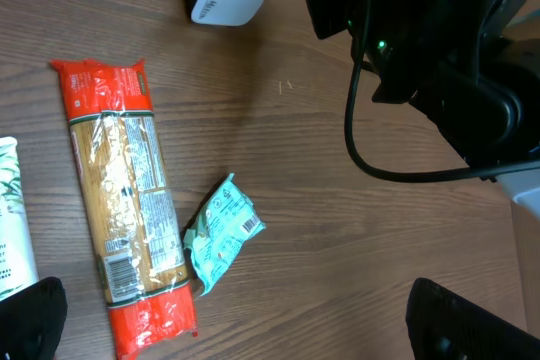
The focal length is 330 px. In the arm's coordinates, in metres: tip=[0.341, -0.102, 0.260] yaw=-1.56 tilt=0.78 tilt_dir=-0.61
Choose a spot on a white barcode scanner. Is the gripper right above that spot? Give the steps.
White barcode scanner: at (215, 14)
Going straight down, the gripper lands at: (98, 248)
Error right in the picture ≈ 0.115 m
Error up in the picture ≈ 0.284 m
Picture right, in the arm's axes = (cos(yaw), sin(yaw)) = (cos(-1.56), sin(-1.56)) = (0.011, -1.000)
Picture up, in the arm's axes = (-sin(yaw), cos(yaw)) = (1.000, 0.011)
Move = error right × picture right + error up × picture up = 0.115 × (0.011, -1.000) + 0.284 × (1.000, 0.011) = (0.285, -0.112) m
New position = tip + move = (0.341, -0.102) + (0.285, -0.112) = (0.626, -0.214) m
Length of the move = √(0.285² + (-0.112)²) = 0.306 m
Lined up (within 0.02 m)? 0.306 ≥ 0.02, so no
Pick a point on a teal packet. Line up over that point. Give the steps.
Teal packet: at (228, 224)
Going straight down, the gripper lands at: (98, 248)
Error right in the picture ≈ 0.137 m
Error up in the picture ≈ 0.026 m
Picture right, in the arm's axes = (cos(yaw), sin(yaw)) = (cos(-1.56), sin(-1.56)) = (0.011, -1.000)
Picture up, in the arm's axes = (-sin(yaw), cos(yaw)) = (1.000, 0.011)
Move = error right × picture right + error up × picture up = 0.137 × (0.011, -1.000) + 0.026 × (1.000, 0.011) = (0.028, -0.137) m
New position = tip + move = (0.341, -0.102) + (0.028, -0.137) = (0.369, -0.239) m
Length of the move = √(0.028² + (-0.137)²) = 0.140 m
Already lined up (within 0.02 m)? 0.140 ≥ 0.02, so no
